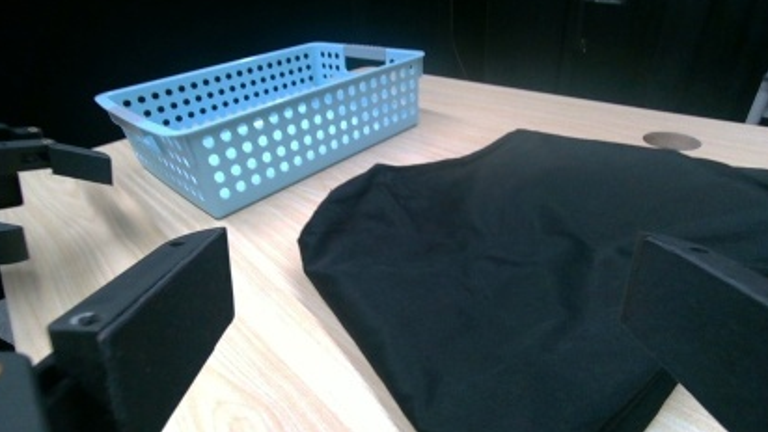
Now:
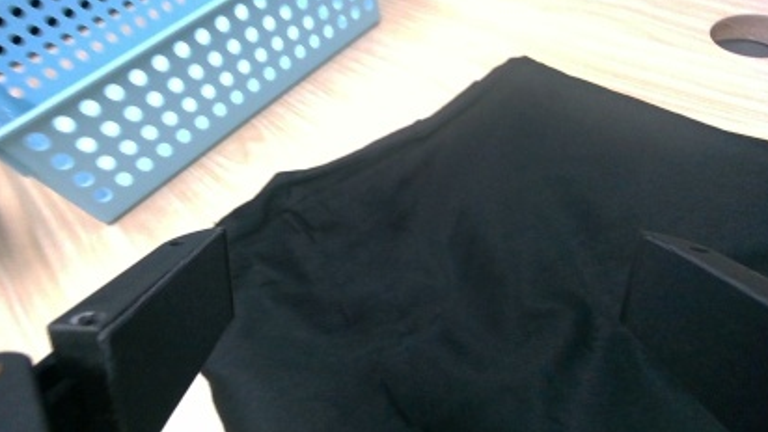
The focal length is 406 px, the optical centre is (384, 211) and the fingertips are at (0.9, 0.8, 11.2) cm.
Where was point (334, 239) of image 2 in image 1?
[412, 205]
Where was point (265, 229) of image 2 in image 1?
[367, 194]
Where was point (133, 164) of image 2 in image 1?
[249, 177]
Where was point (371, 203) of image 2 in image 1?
[436, 190]
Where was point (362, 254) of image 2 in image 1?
[430, 214]
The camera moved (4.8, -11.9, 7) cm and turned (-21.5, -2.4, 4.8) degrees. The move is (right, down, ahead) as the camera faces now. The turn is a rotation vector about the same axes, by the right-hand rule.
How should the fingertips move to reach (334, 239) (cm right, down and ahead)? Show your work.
Same point in image 1: (412, 205)
Lens distortion: small
Without the rotation = (412, 205) rotated by (21.5, 2.4, -4.8) degrees = (425, 41)
Shift in y = 41 - 239 = -198 px
Pixels from centre = 41 - 211 = -170 px
Depth = (focal length * move down - pixels from centre * move ahead) / shift = (406 * (-11.9) - (-170) * 7) / (-198) = (-4831.4 - (-1190)) / (-198) = -3641.4 / (-198) = 18.4 cm
Right of the camera = (x - centre x) * depth / focal length = (334 - 384) * 18.4 / 406 = -2.3 cm
Down from the camera = (y - centre y) * depth / focal length = (239 - 211) * 18.4 / 406 = 1.3 cm
Offset = (right, down, depth) - fingertips = (-2.3, 1.3, 18.4) - (0.9, 0.8, 11.2) = (-3.2, 0.5, 7.2) cm
Between the fingers? no
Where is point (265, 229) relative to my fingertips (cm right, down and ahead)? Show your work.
Same point in image 1: (367, 194)
Lens distortion: small
Without the rotation = (367, 194) rotated by (21.5, 2.4, -4.8) degrees = (375, 32)
Shift in y = 32 - 229 = -197 px
Pixels from centre = 32 - 211 = -179 px
Depth = (focal length * move down - pixels from centre * move ahead) / shift = (406 * (-11.9) - (-179) * 7) / (-197) = (-4831.4 - (-1253)) / (-197) = -3578.4 / (-197) = 18.2 cm
Right of the camera = (x - centre x) * depth / focal length = (265 - 384) * 18.2 / 406 = -5.3 cm
Down from the camera = (y - centre y) * depth / focal length = (229 - 211) * 18.2 / 406 = 0.8 cm
Offset = (right, down, depth) - fingertips = (-5.3, 0.8, 18.2) - (0.9, 0.8, 11.2) = (-6.2, 0.0, 7.0) cm
Between the fingers? no
